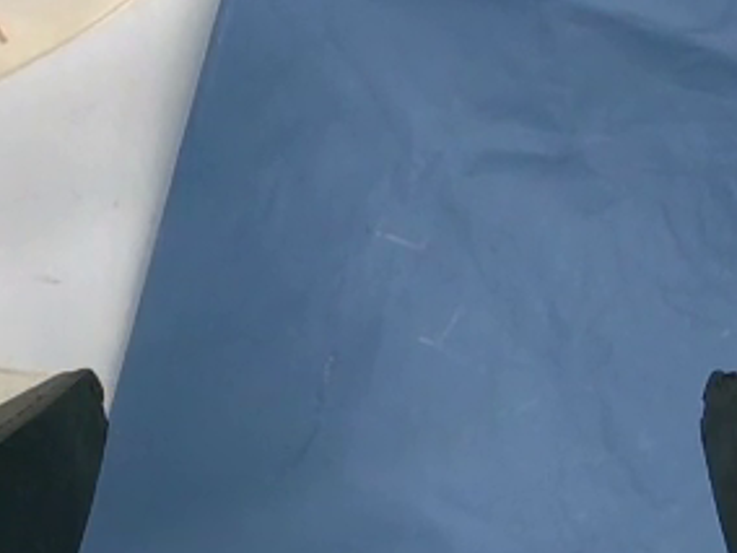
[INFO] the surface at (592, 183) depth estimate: 339 mm
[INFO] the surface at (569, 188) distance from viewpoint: 339 mm
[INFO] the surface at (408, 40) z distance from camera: 334 mm
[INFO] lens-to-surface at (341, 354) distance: 343 mm
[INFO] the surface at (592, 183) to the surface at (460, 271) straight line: 54 mm
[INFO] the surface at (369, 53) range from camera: 334 mm
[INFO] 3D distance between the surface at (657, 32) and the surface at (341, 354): 151 mm
